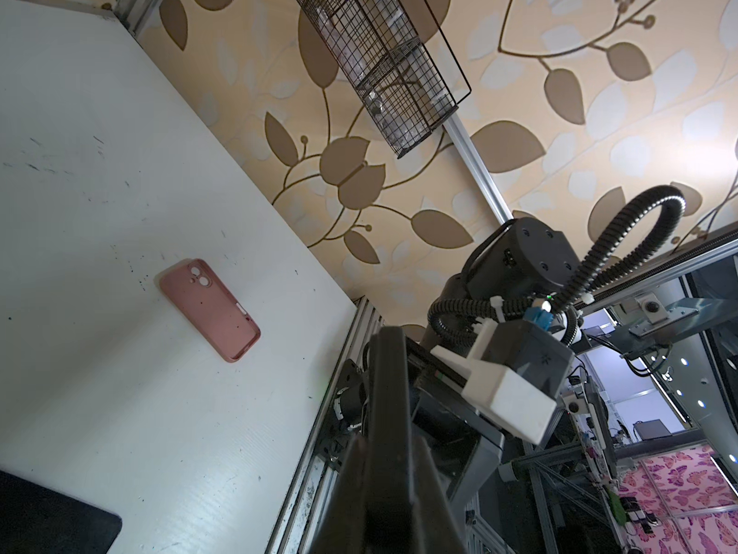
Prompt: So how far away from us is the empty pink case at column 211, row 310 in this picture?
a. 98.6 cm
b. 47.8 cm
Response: b

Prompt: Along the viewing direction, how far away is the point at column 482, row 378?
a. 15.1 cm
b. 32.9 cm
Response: a

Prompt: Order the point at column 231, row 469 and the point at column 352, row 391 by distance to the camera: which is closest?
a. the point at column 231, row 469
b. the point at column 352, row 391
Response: a

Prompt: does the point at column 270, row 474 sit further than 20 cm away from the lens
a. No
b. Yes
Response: b

